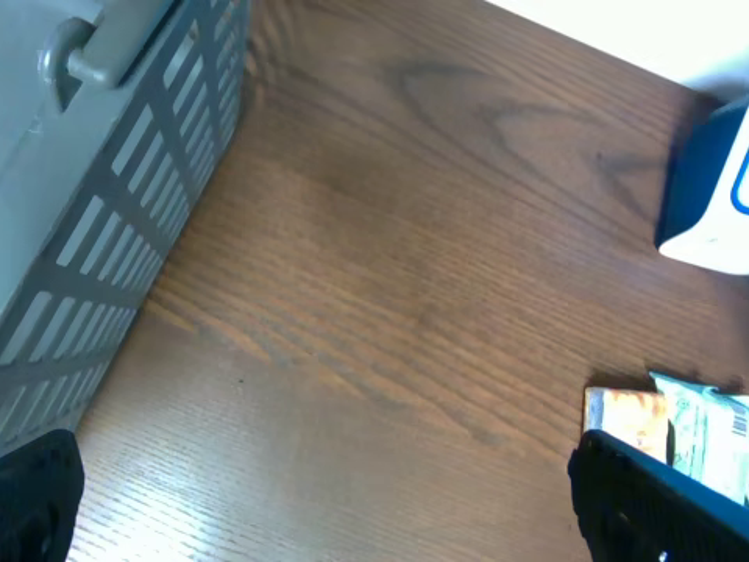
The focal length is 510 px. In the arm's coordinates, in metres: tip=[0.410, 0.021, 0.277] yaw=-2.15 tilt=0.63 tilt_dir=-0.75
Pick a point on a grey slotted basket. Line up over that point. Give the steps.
Grey slotted basket: at (60, 294)
Going straight down, the gripper lands at: (274, 390)
Offset right in the picture: about -0.081 m
Offset up in the picture: about 0.041 m
Picture right, in the arm's axes = (cos(yaw), sin(yaw)) = (cos(-2.15), sin(-2.15)) = (-0.547, -0.837)
Picture up, in the arm's axes = (-sin(yaw), cos(yaw)) = (0.837, -0.547)
Move = offset right * picture right + offset up * picture up = -0.081 * (-0.547, -0.837) + 0.041 * (0.837, -0.547) = (0.079, 0.045) m
Goal = tip + move = (0.410, 0.021) + (0.079, 0.045) = (0.489, 0.066) m
Distance to move = sqrt(0.079^2 + 0.045^2) = 0.091 m
Lined up to begin with (within 0.02 m)? 0.091 >= 0.02, so no
